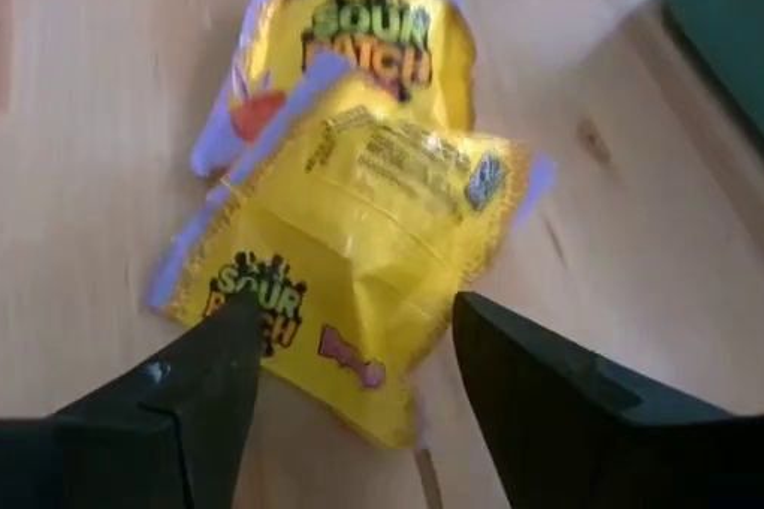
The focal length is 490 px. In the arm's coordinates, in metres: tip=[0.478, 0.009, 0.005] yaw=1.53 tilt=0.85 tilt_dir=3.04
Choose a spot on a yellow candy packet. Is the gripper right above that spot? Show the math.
Yellow candy packet: at (353, 219)
Spot straight below the gripper: (370, 319)
Gap right in the image ≈ -0.005 m
Gap up in the image ≈ 0.018 m
Image right, in the arm's axes = (cos(yaw), sin(yaw)) = (cos(1.53), sin(1.53)) = (0.041, 0.999)
Image up, in the arm's axes = (-sin(yaw), cos(yaw)) = (-0.999, 0.041)
Move = gap right × image right + gap up × image up = -0.005 × (0.041, 0.999) + 0.018 × (-0.999, 0.041) = (-0.018, -0.004) m
Target = tip + move = (0.478, 0.009) + (-0.018, -0.004) = (0.460, 0.005) m
Distance to move = √((-0.018)² + (-0.004)²) = 0.018 m
Lined up (within 0.02 m)? 0.018 < 0.02, so yes
